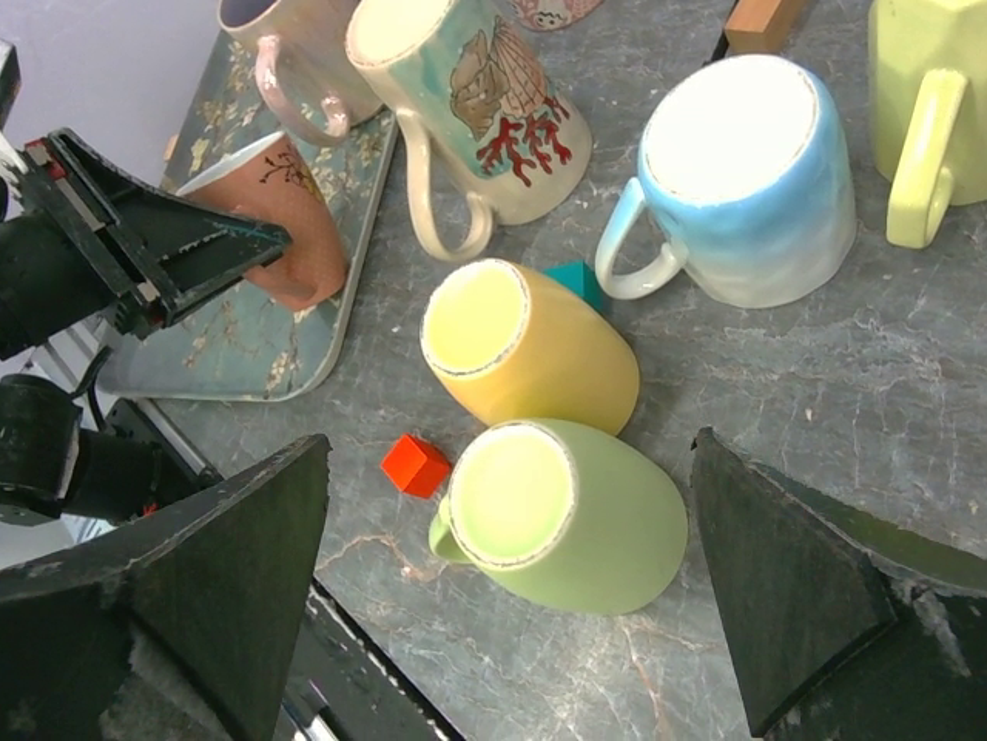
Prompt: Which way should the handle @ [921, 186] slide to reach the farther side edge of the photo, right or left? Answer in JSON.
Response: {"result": "left"}

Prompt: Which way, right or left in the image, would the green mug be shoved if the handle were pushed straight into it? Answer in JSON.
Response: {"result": "left"}

